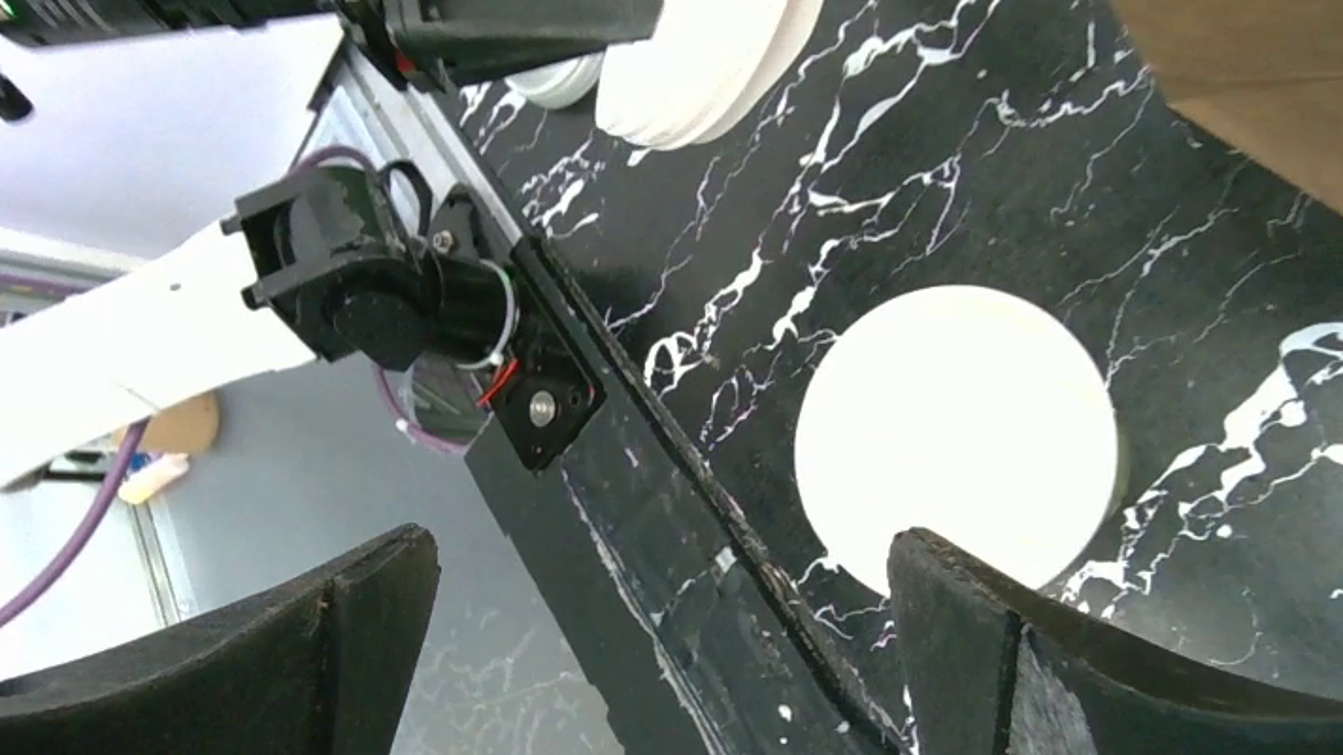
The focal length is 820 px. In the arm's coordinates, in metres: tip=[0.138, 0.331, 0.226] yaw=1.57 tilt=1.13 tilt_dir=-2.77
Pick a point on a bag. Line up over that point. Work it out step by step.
Bag: pixel (1334, 74)
Going straight down, the gripper lands at: (1011, 543)
Gap right in the image ≈ 0.109 m
Gap up in the image ≈ 0.113 m
Image right, in the arm's axes = (cos(yaw), sin(yaw)) = (cos(1.57), sin(1.57)) = (0.001, 1.000)
Image up, in the arm's axes = (-sin(yaw), cos(yaw)) = (-1.000, 0.001)
Move = gap right * image right + gap up * image up = 0.109 * (0.001, 1.000) + 0.113 * (-1.000, 0.001) = (-0.113, 0.109) m
Goal = tip + move = (0.138, 0.331) + (-0.113, 0.109) = (0.025, 0.440) m
Distance to move = sqrt((-0.113)^2 + 0.109^2) = 0.157 m
Already lined up (within 0.02 m)? 0.157 >= 0.02, so no
